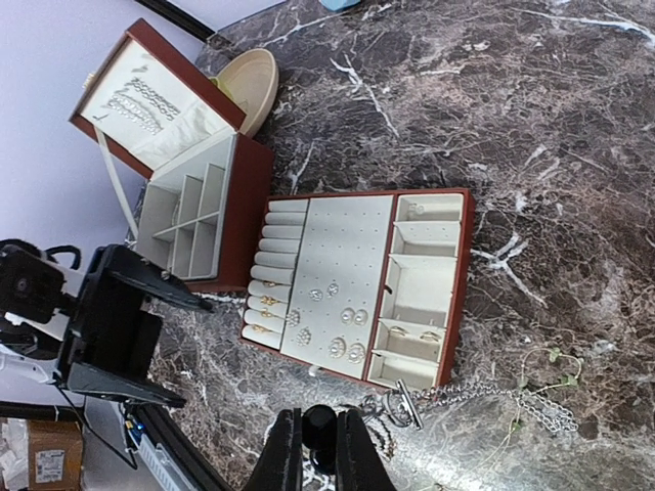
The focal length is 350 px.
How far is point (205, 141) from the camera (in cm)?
41.9
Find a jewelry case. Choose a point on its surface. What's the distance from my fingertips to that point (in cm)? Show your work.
Where the fingertips would meet: at (319, 424), depth ≈ 9.4 cm
Jewelry case: at (358, 285), depth ≈ 27.7 cm
Forward = object depth − fingertip depth = 27.7 − 9.4 = 18.3 cm
Right of the fingertips ≈ 3.2 cm
Down from the fingertips ≈ -2.0 cm
Straight-line distance = √(forward² + right² + down²) = √(18.3² + 3.2² + (-2.0)²) = 18.7 cm
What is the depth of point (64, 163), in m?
0.593
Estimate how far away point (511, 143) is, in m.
0.243
